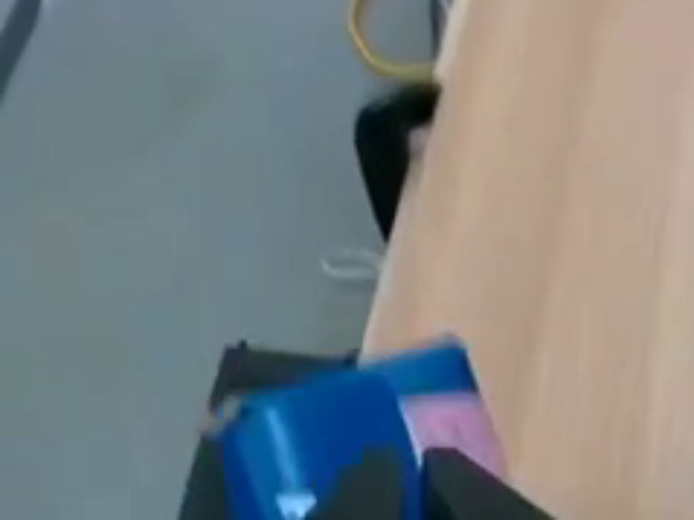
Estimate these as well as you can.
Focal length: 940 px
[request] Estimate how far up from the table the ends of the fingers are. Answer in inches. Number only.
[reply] 5.3
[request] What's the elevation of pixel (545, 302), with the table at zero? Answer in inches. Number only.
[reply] 0.0
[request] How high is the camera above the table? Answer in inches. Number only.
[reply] 9.5
